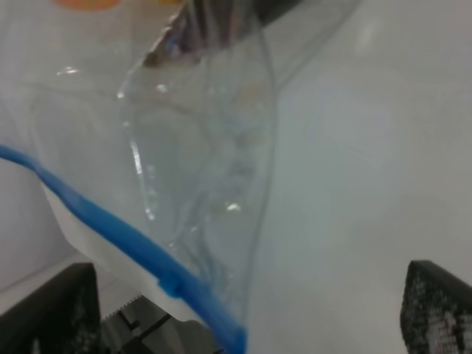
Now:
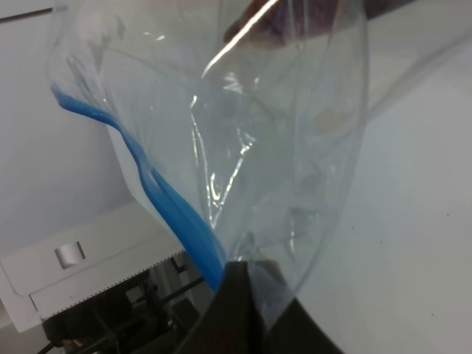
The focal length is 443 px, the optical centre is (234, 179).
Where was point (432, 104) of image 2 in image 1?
[310, 88]
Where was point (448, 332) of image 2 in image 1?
[362, 292]
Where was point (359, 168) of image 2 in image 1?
[266, 158]
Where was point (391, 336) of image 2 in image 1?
[320, 312]
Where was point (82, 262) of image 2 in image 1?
hidden
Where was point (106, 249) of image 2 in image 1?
hidden
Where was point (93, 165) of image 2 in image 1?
[27, 219]
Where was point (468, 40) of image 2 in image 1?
[325, 29]
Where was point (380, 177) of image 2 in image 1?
[284, 162]
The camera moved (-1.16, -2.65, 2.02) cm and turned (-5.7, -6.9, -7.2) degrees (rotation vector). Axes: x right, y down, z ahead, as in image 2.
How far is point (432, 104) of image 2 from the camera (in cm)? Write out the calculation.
Match in image 1: (310, 88)
Lens distortion: small
Without the rotation = (310, 88) rotated by (5.7, 6.9, 7.2) degrees = (383, 52)
Parallax in y = 52 − 104 = -52 px
Pixels from centre = 52 − 179 = -127 px
Depth = (focal length × move down − pixels from centre × move ahead) ÷ parallax = (443 × (-2.65) − (-127) × 2.02) ÷ (-52) = (-1173.95 − (-256.54)) ÷ (-52) = -917.41 ÷ (-52) = 17.6 cm
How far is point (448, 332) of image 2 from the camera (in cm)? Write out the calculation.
Match in image 1: (362, 292)
Lens distortion: small
Without the rotation = (362, 292) rotated by (5.7, 6.9, 7.2) degrees = (405, 268)
Parallax in y = 268 − 332 = -64 px
Pixels from centre = 268 − 179 = 89 px
Depth = (focal length × move down − pixels from centre × move ahead) ÷ parallax = (443 × (-2.65) − 89 × 2.02) ÷ (-64) = (-1173.95 − 179.78) ÷ (-64) = -1353.73 ÷ (-64) = 21.2 cm
